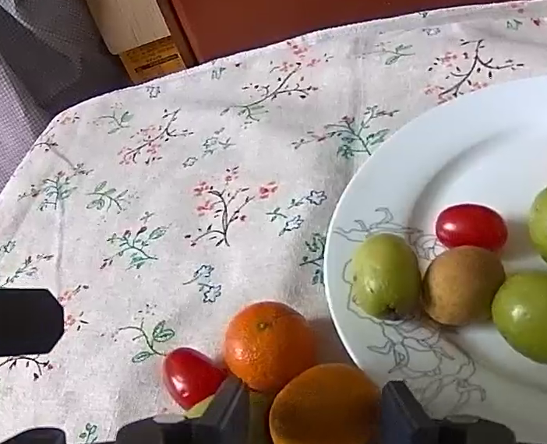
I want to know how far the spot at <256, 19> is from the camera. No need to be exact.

39 centimeters

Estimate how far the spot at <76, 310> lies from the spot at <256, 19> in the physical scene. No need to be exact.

23 centimeters

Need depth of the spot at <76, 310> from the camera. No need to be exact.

28 centimeters

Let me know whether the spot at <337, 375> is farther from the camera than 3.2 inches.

yes

